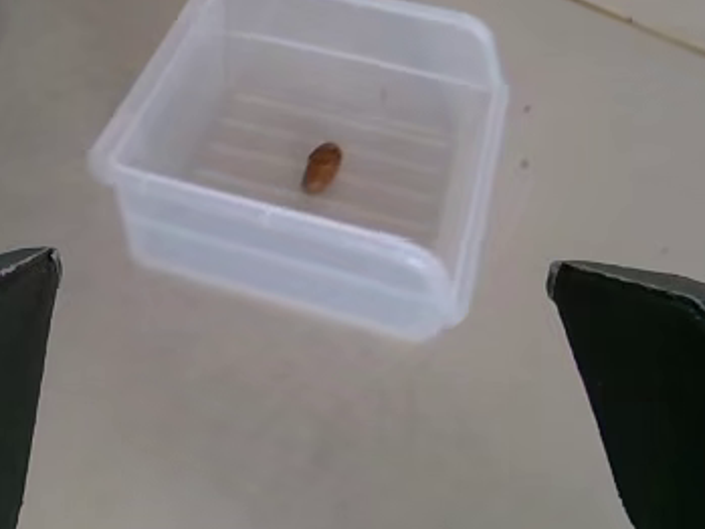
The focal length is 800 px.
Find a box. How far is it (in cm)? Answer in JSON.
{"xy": [275, 67], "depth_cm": 29.9}
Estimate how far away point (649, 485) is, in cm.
8.2
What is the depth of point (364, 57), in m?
0.286
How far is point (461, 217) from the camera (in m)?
0.252
